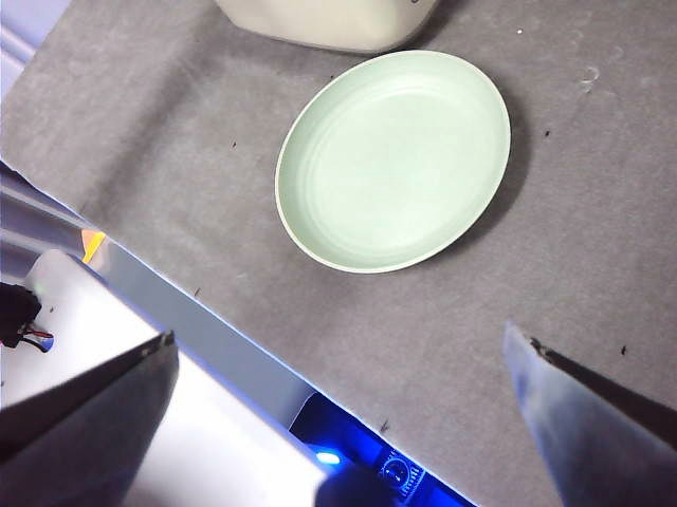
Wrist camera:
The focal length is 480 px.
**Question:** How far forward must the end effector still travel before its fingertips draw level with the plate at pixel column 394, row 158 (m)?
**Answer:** 0.286 meters in the pointing direction.

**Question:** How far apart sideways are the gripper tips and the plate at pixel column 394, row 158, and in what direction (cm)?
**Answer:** 4.0 centimeters right, roughly.

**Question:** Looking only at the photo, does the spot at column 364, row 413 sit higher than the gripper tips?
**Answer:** No.

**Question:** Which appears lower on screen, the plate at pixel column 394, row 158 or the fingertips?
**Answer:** The fingertips are lower in the picture.

